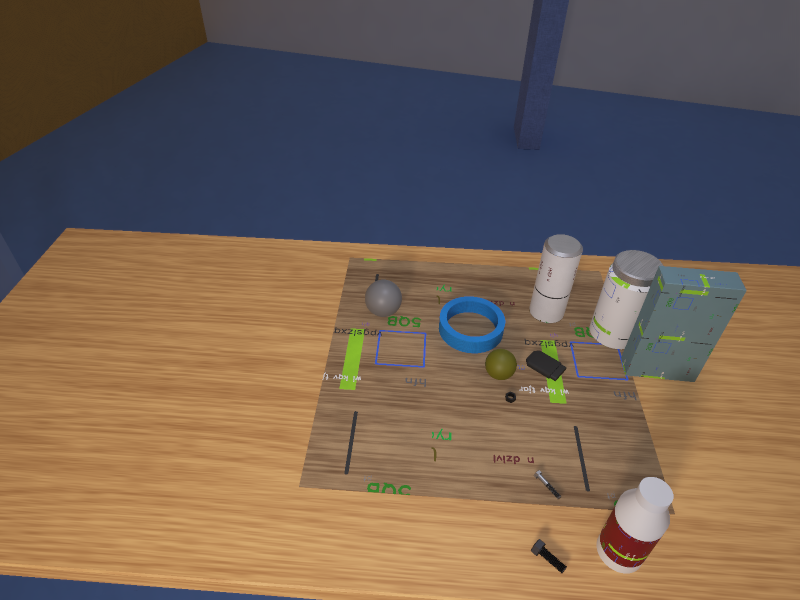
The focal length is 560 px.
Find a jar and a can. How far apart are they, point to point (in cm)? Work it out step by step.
Jar: at (623, 297), depth ≈ 75.4 cm
Can: at (555, 278), depth ≈ 79.5 cm
Gap across the image ≈ 8.4 cm
Depth gap = 79.5 − 75.4 = 4.1 cm
Straight-line distance = √(gap across the image² + depth gap²) = √(8.4² + 4.1²) = 9.3 cm
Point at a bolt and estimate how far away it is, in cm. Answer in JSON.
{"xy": [547, 555], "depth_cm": 58.6}
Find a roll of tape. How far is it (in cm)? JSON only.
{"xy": [471, 341], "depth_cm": 79.5}
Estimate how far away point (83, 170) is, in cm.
290.0
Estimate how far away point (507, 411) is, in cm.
73.5
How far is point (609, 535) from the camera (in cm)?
56.9
